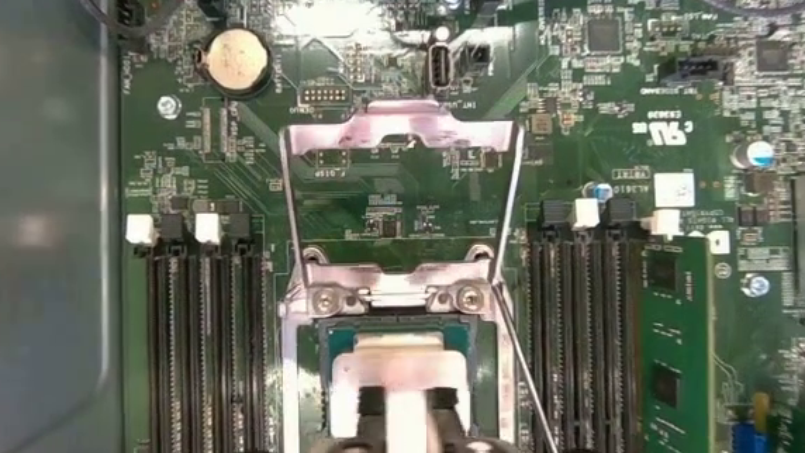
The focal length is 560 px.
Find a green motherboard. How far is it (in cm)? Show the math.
Location: (657, 110)
Opposite edges: (127, 236), (795, 241)
Span in the image = sqrt((795 - 127)^2 + (241 - 236)^2) = 668 px
Actual span ≈ 21.7 cm
Depth = focal length * actual span / span in the image = 560 * 21.7 / 668 = 18.2 cm
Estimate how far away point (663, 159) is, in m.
0.187
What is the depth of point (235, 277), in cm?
18.2
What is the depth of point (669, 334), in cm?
16.5
